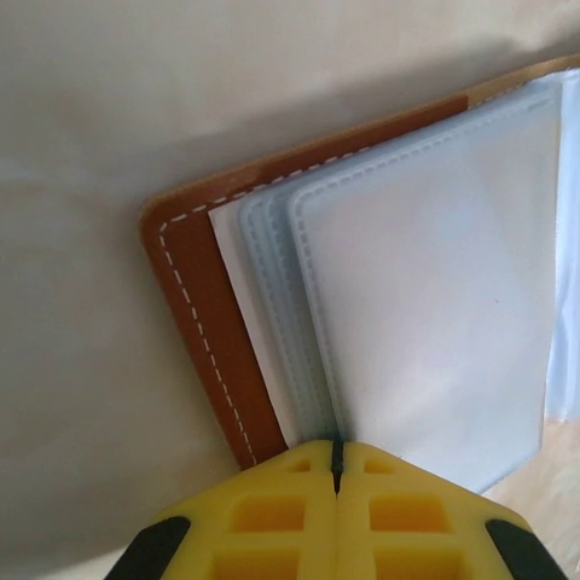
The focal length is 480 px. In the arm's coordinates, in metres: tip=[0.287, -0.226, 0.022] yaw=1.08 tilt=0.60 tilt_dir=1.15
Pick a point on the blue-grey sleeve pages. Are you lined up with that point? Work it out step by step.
Blue-grey sleeve pages: at (439, 313)
Where the gripper would land, going straight down: (315, 442)
Offset right in the image: about 0.020 m
Offset up in the image: about 0.030 m
Image right, in the arm's axes = (cos(yaw), sin(yaw)) = (cos(1.08), sin(1.08)) = (0.471, 0.882)
Image up, in the arm's axes = (-sin(yaw), cos(yaw)) = (-0.882, 0.471)
Move = offset right * image right + offset up * image up = 0.020 * (0.471, 0.882) + 0.030 * (-0.882, 0.471) = (-0.017, 0.032) m
Goal = tip + move = (0.287, -0.226) + (-0.017, 0.032) = (0.270, -0.194) m
Length of the move = sqrt((-0.017)^2 + 0.032^2) = 0.036 m
Lined up (within 0.02 m)? 0.036 >= 0.02, so no
